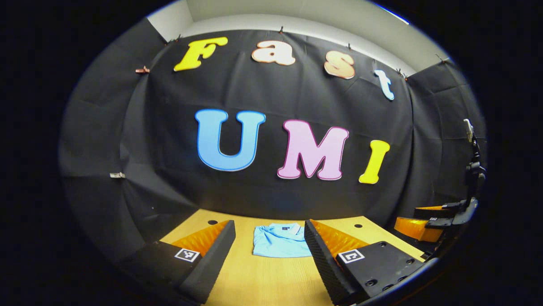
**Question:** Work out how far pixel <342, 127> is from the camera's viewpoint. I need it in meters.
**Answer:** 0.674

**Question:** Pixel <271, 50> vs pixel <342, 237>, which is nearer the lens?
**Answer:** pixel <342, 237>

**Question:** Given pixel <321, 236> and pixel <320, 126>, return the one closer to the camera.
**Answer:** pixel <321, 236>

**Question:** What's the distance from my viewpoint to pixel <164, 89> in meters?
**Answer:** 0.594

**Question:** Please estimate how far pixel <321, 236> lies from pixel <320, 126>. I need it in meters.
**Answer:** 0.642

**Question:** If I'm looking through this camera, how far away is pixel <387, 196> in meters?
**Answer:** 0.751

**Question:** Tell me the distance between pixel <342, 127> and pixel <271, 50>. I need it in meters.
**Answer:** 0.624

